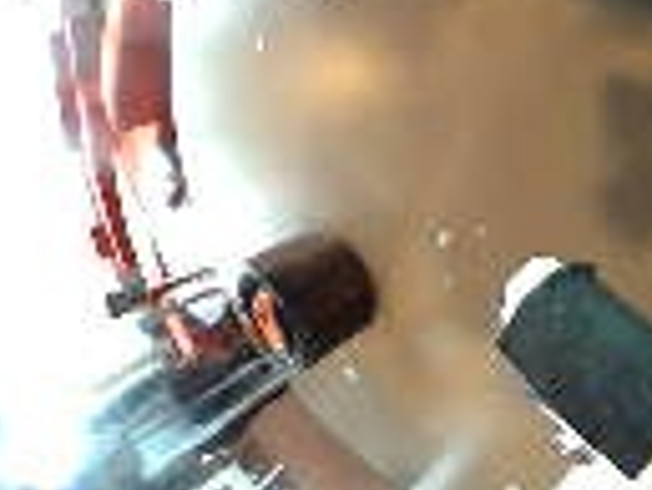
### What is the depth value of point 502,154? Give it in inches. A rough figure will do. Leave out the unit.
9

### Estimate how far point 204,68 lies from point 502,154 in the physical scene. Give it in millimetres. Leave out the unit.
419

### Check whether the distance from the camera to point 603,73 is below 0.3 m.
yes

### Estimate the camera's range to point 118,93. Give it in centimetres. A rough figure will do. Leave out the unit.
147

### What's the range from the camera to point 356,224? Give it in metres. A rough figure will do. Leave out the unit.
0.35

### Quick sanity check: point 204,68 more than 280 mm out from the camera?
yes

